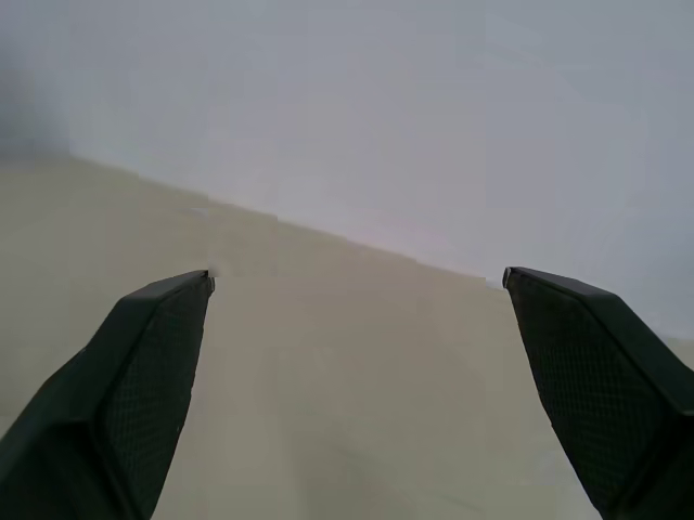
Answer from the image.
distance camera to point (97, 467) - 59 millimetres
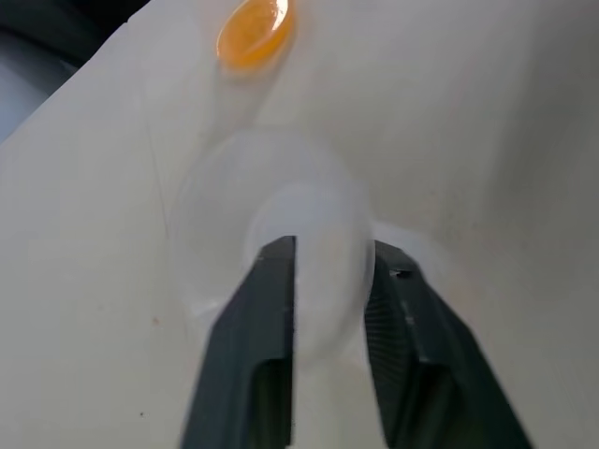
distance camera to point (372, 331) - 85 millimetres
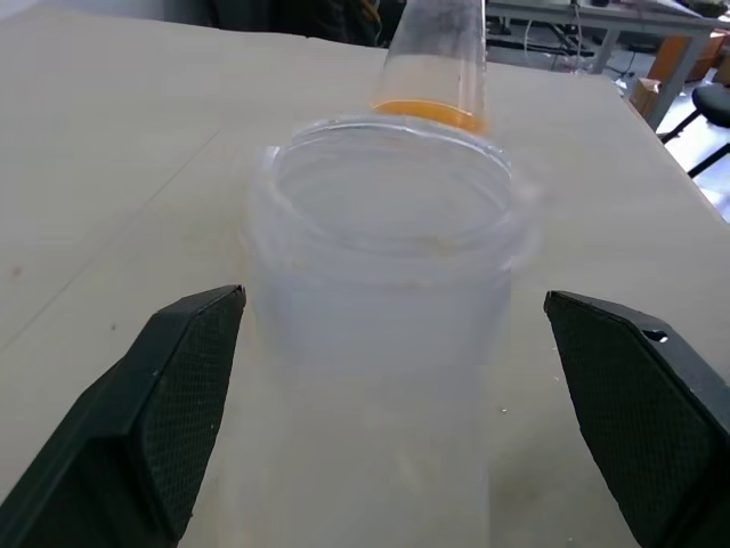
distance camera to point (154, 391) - 60 millimetres
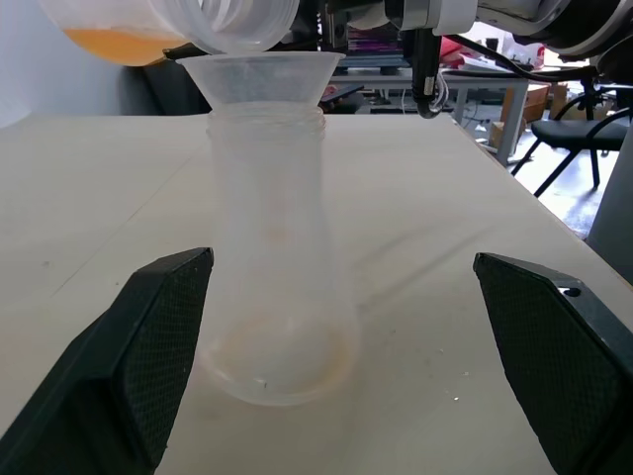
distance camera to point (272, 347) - 208 millimetres
